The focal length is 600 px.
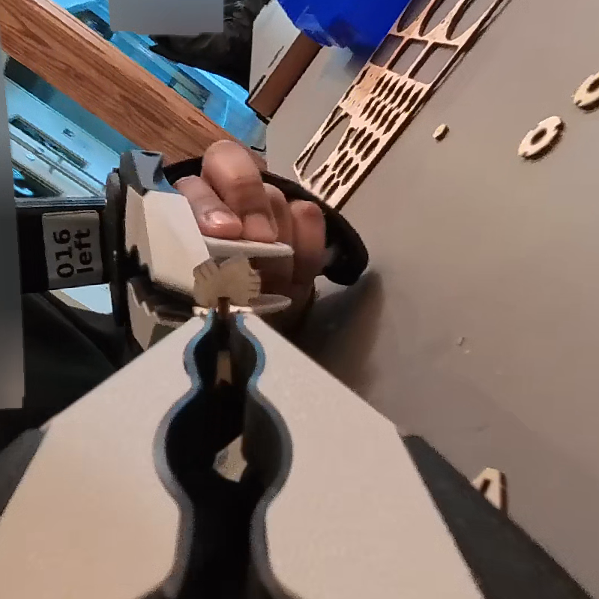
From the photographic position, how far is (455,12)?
42.9 cm

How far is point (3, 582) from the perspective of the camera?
63 millimetres

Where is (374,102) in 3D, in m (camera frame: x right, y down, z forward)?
(0.049, -0.140, 0.473)

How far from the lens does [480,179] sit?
0.284 meters

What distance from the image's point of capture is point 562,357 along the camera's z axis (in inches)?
7.21

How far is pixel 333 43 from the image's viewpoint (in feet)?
1.848

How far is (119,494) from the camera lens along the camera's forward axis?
7.8 centimetres

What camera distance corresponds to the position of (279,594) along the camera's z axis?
0.220 feet

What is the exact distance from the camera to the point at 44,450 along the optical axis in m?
0.084

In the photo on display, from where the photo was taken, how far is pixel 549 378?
0.182m
